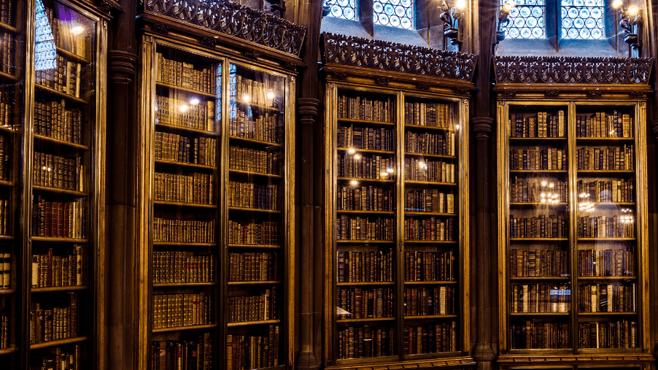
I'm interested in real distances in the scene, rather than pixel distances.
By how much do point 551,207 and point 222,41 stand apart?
345 cm

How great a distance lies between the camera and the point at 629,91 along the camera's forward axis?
25.0 ft

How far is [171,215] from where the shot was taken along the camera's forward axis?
607 cm

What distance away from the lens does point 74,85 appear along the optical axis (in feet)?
17.8

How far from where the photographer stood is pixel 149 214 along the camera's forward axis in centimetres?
581

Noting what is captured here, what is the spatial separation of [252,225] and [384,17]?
8.82 ft

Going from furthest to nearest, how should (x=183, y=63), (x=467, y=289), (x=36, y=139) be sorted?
(x=467, y=289), (x=183, y=63), (x=36, y=139)

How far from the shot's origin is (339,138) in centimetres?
712

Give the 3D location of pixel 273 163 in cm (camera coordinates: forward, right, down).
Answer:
(674, -43, -18)

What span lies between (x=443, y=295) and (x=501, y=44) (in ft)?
8.65

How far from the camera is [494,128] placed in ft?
25.1

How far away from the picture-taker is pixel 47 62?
5.17 m

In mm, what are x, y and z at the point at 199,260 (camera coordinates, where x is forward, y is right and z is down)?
(6213, -924, 543)

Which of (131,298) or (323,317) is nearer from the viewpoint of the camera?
(131,298)

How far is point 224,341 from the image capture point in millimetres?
6281

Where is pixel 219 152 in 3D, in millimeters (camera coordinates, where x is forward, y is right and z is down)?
(6317, -796, -246)

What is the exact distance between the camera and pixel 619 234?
7.60 meters

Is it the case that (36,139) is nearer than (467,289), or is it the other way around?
(36,139)

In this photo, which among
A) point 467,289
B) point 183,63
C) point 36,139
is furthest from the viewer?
point 467,289

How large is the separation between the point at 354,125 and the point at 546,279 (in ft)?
7.55

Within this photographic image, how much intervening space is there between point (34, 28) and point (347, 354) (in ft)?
11.9

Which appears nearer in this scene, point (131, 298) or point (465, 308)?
point (131, 298)

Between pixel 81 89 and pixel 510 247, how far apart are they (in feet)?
13.3
